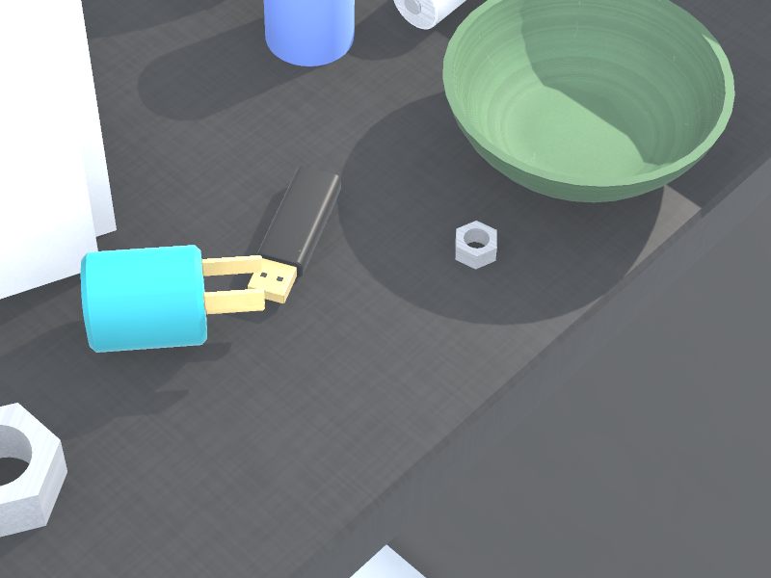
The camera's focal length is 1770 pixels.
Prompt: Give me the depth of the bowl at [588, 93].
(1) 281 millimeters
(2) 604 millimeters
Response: (2) 604 millimeters

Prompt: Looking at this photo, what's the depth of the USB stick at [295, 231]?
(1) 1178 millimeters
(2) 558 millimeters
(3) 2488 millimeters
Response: (2) 558 millimeters

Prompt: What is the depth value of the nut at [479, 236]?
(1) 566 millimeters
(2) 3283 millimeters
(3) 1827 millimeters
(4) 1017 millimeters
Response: (1) 566 millimeters

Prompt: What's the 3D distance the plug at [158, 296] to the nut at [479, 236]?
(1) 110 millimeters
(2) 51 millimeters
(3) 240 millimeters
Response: (1) 110 millimeters

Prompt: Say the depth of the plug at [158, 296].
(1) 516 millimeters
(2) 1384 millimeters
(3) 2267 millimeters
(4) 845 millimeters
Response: (1) 516 millimeters

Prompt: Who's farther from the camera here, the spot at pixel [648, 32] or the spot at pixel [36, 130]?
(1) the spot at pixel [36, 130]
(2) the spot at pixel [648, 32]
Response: (2) the spot at pixel [648, 32]

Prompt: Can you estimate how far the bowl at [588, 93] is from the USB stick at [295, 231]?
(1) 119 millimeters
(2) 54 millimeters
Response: (1) 119 millimeters

